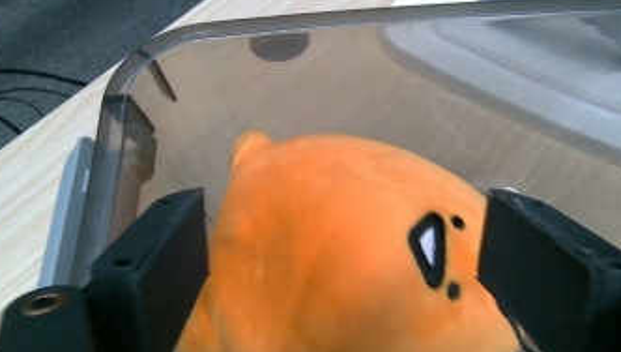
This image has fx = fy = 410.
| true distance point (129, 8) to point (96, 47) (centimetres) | 18.1 |
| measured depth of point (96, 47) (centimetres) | 124.1 |
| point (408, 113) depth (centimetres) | 30.0 |
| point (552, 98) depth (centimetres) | 30.5 |
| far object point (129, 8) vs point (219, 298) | point (129, 8) |
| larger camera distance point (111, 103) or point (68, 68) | point (68, 68) |
